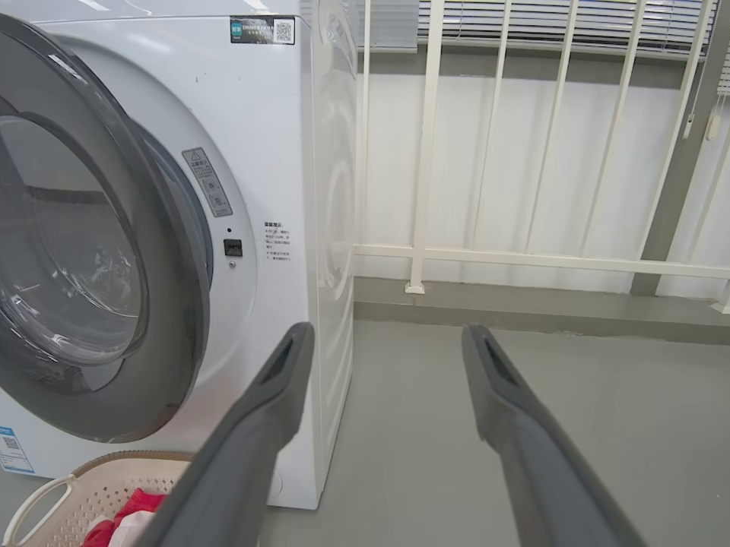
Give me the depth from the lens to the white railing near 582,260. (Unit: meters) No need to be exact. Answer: ~1.22 m.
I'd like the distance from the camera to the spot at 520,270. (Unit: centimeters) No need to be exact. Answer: ~137 cm.
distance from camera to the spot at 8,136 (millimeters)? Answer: ~417 mm.
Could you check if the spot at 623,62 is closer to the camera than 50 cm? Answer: No.
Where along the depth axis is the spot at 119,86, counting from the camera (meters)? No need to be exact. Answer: ~0.40 m.
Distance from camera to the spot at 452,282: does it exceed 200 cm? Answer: No.
